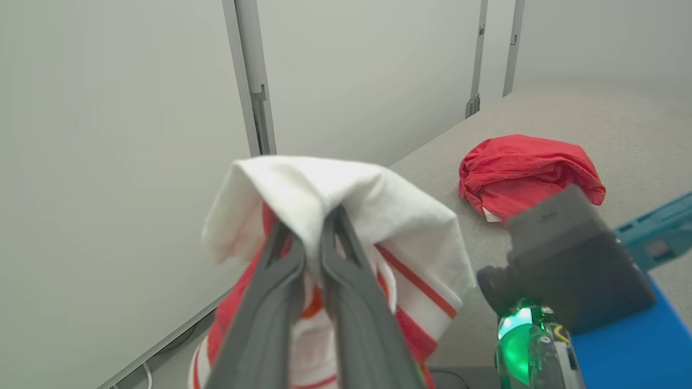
Operator: depth check: the surface at [59, 226] vs the surface at [637, 337], which is farther
Robot: The surface at [59, 226]
Operator: Could you estimate how much farther the surface at [65, 254] is from the camera than the surface at [380, 224]? A rough figure will do.
Robot: 442 mm
Operator: How far does the plain red garment @ [523, 171] lie from the point of view of this shot? A rough figure will do.
Robot: 514 mm
